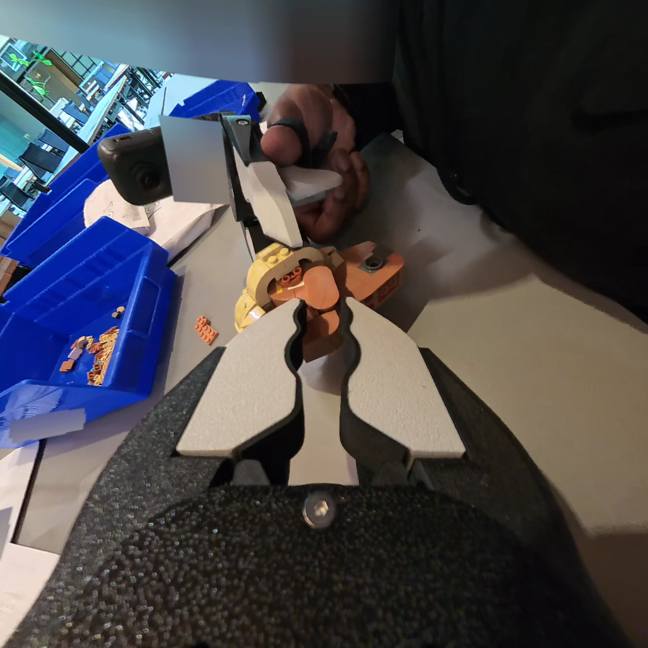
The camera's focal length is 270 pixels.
### camera-to-blue bin seen at [87, 315] minus camera-to-model seen at [315, 291]?
30.5 centimeters

### How far away from the viewer does point [267, 404] sit?
7.3 centimeters

### How much further from the lens than point [501, 126] is the small brown plate seen at [206, 330]?
15.8 centimeters

### Which one is less deep in the scene, point [150, 445] or the table seen at [508, 368]?
point [150, 445]

### please estimate depth for point [387, 366]
8.6 centimeters

### Can you tell how far point [303, 628] is from the camera?
3.7 centimeters

